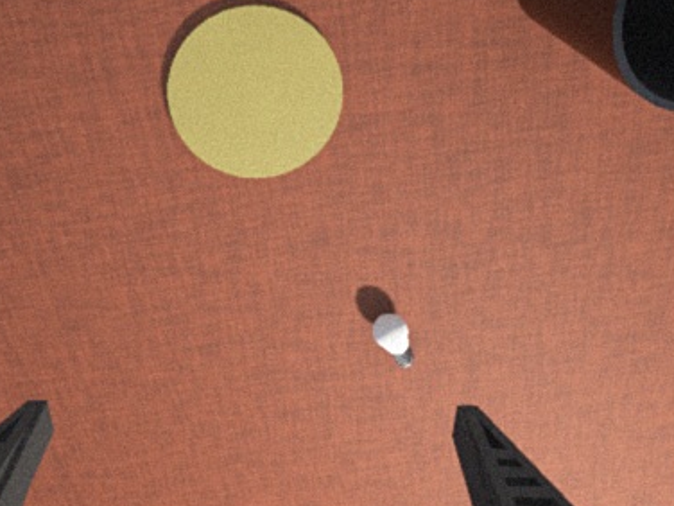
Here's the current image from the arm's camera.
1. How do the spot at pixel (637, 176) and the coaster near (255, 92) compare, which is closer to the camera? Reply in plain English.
It's the coaster near (255, 92).
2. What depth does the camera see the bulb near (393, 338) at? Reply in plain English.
I'd say 37.1 centimetres.
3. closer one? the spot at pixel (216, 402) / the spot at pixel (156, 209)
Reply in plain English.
The spot at pixel (156, 209).
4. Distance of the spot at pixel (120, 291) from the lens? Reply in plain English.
Its depth is about 35.5 centimetres.
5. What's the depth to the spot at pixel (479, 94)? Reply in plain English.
Close to 32.6 centimetres.
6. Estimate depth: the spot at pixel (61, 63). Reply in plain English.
Looks like 28.8 centimetres.
